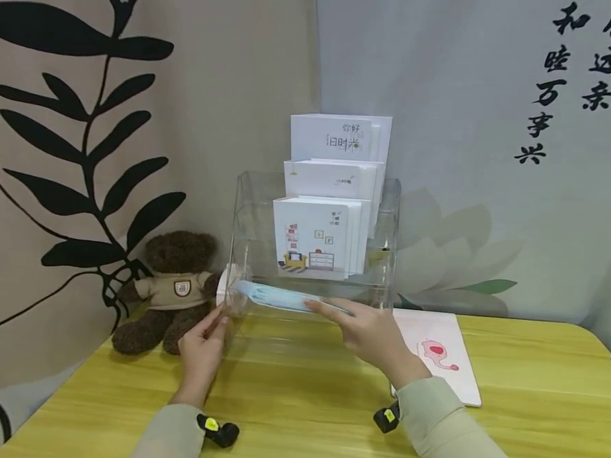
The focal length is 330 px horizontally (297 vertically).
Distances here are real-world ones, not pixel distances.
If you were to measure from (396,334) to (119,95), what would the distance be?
0.615 metres

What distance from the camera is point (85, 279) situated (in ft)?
1.958

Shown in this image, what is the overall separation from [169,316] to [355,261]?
1.304 ft

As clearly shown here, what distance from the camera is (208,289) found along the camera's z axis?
69.2 centimetres

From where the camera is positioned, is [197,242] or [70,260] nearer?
[70,260]

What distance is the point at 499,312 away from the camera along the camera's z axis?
2.418 ft

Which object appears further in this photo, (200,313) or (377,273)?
(377,273)

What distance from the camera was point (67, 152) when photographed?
56.0 centimetres

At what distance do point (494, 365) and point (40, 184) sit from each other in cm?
83.6

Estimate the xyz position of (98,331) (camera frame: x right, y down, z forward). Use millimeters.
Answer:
(-383, 210, 633)

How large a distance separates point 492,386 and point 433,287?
0.802 feet

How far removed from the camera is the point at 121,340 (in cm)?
60.0

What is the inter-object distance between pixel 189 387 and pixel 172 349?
11.8 cm

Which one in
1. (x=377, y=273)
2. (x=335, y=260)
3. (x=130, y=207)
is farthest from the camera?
(x=377, y=273)

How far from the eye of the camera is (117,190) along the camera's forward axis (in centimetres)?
63.8

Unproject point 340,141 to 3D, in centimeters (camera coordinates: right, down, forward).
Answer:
(6.1, -16.7, 57.3)

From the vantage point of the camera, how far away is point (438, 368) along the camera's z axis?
22.59 inches

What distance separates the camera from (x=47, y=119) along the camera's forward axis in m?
0.531

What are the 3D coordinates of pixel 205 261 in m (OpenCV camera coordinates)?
(-0.216, 0.077, 0.729)

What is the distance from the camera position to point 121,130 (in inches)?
23.70

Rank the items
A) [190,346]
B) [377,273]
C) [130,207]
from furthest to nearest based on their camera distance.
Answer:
[377,273], [130,207], [190,346]

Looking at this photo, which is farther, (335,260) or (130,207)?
(130,207)

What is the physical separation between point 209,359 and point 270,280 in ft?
1.015
